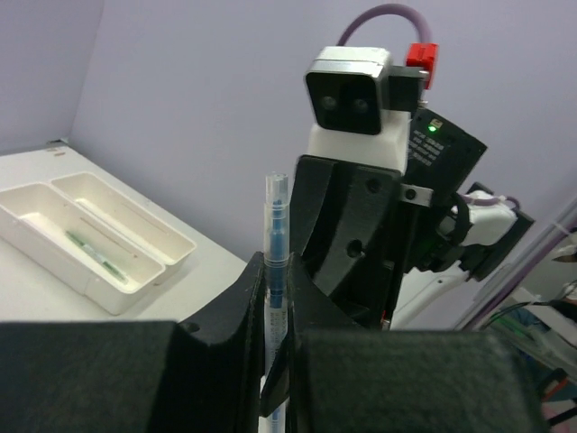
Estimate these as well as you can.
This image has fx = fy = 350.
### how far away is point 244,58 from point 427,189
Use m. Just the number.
0.644

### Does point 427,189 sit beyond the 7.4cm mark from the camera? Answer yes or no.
yes

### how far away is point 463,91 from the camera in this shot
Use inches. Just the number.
24.9

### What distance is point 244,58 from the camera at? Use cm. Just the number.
71.7

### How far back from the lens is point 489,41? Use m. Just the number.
0.598

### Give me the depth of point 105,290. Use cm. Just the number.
50.7

